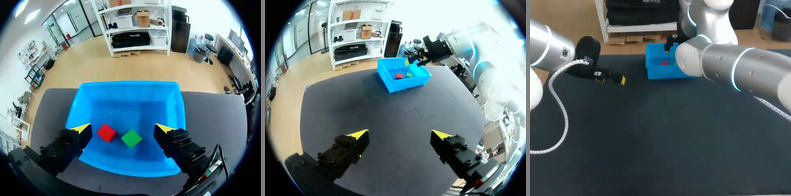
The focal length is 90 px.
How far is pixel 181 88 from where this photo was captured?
3.178ft

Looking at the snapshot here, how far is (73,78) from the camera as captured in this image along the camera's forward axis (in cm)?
150.1

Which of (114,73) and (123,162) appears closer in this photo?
(123,162)

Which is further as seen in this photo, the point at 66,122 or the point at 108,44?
the point at 108,44

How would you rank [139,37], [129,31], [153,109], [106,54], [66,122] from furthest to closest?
1. [106,54]
2. [129,31]
3. [139,37]
4. [66,122]
5. [153,109]

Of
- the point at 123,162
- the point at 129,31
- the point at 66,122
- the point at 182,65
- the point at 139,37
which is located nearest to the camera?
the point at 123,162

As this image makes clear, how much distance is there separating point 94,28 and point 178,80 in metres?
3.26

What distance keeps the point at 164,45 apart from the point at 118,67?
3.026 ft

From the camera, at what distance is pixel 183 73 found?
1086 millimetres

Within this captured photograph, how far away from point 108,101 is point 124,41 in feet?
4.85

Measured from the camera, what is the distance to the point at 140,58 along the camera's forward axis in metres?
1.41

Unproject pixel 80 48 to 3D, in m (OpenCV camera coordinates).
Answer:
(-1.542, -1.608, 2.319)

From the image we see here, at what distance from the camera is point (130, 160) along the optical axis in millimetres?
148

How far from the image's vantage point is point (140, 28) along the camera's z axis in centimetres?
101.2

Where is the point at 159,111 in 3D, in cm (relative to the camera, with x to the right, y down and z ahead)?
(8.1, 3.9, 19.6)

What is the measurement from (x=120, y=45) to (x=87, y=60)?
887 millimetres

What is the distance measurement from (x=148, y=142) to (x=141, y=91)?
11.4 centimetres

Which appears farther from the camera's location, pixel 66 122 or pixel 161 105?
pixel 66 122

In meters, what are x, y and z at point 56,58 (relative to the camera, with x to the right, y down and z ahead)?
(-3.082, -1.648, 2.633)

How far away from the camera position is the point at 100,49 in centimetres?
188.1

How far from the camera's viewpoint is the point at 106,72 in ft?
4.54

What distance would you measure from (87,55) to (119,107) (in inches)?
86.07

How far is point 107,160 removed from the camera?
142 millimetres
